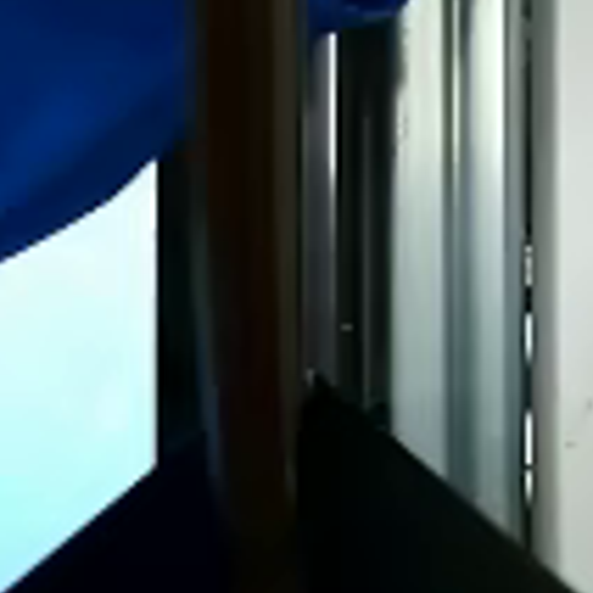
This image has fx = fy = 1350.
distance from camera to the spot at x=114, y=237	32.3 cm
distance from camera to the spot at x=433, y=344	34.6 cm
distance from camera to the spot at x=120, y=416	32.7 cm
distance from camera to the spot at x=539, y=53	34.9 cm
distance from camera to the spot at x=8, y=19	25.7 cm
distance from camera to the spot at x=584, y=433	35.8 cm
